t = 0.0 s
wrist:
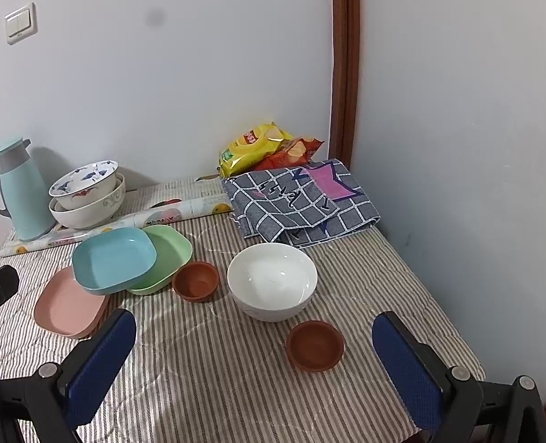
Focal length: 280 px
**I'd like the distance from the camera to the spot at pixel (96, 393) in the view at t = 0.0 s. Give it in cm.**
6.3 centimetres, roughly.

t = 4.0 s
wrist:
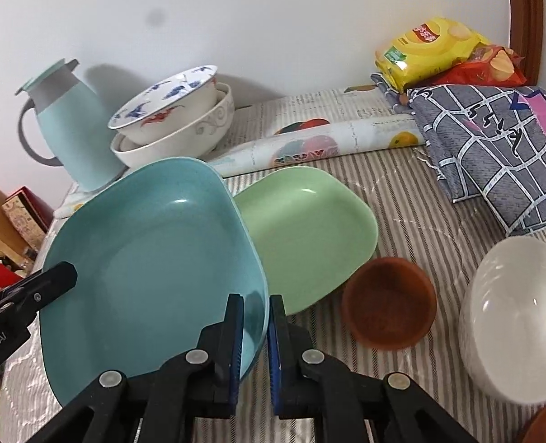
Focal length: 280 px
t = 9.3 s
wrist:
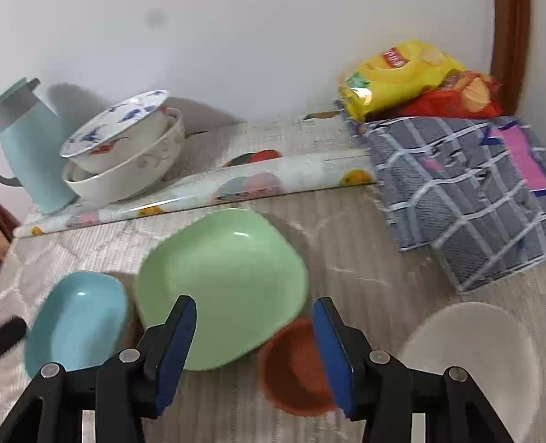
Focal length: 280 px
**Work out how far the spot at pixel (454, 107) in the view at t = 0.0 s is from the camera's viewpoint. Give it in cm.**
It's about 40.1 centimetres away.

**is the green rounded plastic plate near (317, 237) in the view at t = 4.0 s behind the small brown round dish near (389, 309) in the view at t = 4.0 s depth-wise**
Yes.

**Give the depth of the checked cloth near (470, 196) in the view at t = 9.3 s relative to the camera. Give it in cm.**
Close to 22.6 centimetres.

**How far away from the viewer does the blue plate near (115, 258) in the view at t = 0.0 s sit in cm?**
Looks like 41.5 centimetres.

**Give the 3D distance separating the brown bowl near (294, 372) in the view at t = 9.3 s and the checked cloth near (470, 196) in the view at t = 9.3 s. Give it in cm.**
approx 23.1 centimetres

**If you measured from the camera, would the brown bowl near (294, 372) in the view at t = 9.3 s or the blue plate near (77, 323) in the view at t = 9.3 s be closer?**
The brown bowl is closer.

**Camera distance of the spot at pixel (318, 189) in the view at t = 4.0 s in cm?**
The camera is 28.4 centimetres from the spot at pixel (318, 189) in the view at t = 4.0 s.

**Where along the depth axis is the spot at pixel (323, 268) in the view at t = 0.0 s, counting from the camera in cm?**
46.2 centimetres.

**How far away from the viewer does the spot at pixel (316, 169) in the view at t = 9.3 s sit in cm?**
About 30.0 centimetres.

